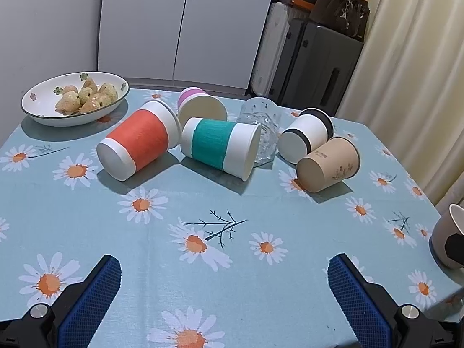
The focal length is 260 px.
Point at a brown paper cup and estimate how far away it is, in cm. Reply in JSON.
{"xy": [330, 165], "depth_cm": 33.2}
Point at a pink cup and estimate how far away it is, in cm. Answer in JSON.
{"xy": [202, 109], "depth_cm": 35.6}
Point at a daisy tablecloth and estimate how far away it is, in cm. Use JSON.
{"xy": [183, 232], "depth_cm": 26.3}
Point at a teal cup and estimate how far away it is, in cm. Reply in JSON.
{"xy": [221, 147], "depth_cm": 31.0}
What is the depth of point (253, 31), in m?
1.402
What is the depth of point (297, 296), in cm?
23.1
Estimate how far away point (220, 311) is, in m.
0.206
